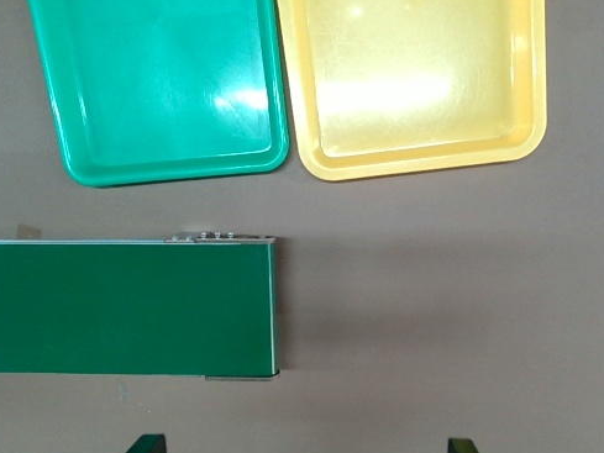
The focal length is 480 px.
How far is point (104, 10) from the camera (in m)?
0.509
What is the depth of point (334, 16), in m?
0.505
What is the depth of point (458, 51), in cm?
51.0
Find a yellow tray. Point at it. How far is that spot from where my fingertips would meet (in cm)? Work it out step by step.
Where the fingertips would meet: pixel (311, 449), depth ≈ 16.4 cm
Yellow tray: pixel (418, 73), depth ≈ 51.6 cm
Ahead = object depth - fingertip depth = 51.6 - 16.4 = 35.2 cm
Right of the fingertips ≈ 9.2 cm
Down from the fingertips ≈ -28.0 cm
Straight-line distance = √(ahead² + right² + down²) = √(35.2² + 9.2² + (-28.0)²) = 45.9 cm
